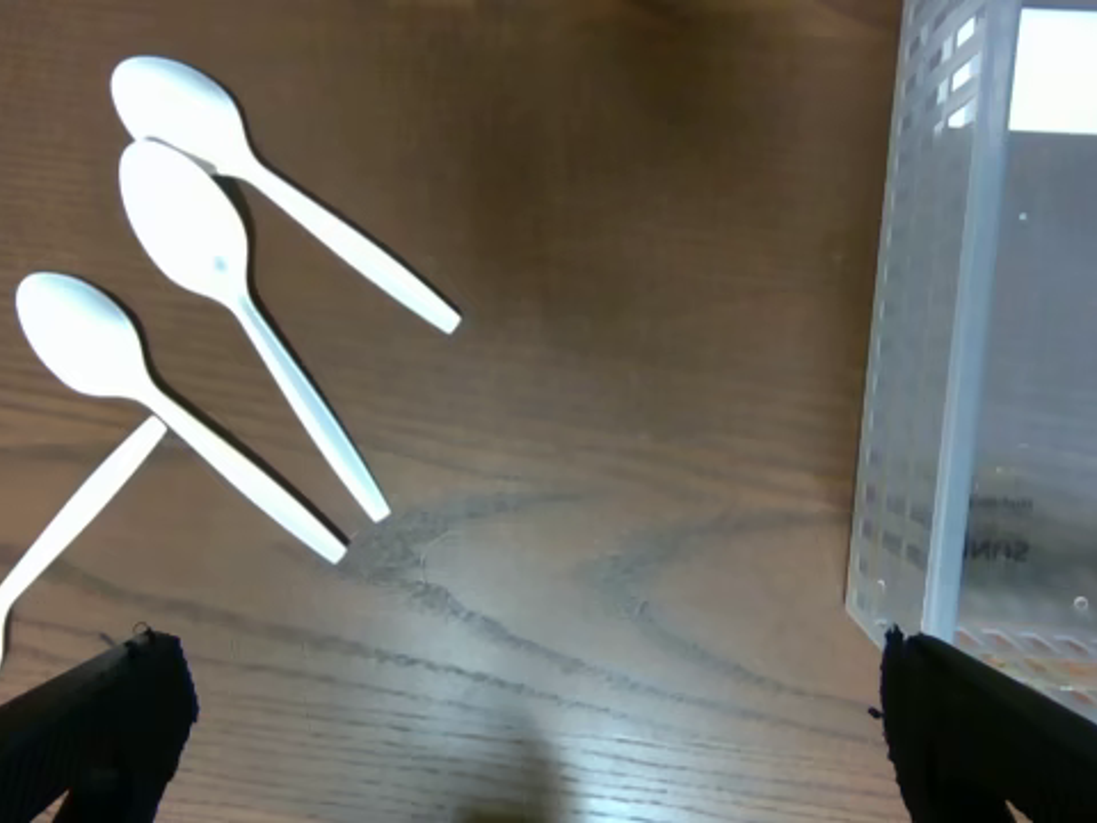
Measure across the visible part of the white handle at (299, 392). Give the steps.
True size ≈ 10.1 cm
Edge pixels: (239, 302), (383, 517)
Size in pixels = √((383 - 239)² + (517 - 302)²) = 259 px
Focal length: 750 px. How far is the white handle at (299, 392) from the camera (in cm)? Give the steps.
Distance = focal length × true size / size in pixels = 750 × 10.1 / 259 = 29.2 cm
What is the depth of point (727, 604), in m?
0.291
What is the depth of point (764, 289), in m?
0.285
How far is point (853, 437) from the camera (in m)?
0.287
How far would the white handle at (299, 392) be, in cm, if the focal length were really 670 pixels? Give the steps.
Distance = focal length × true size / size in pixels = 670 × 10.1 / 259 = 26.1 cm
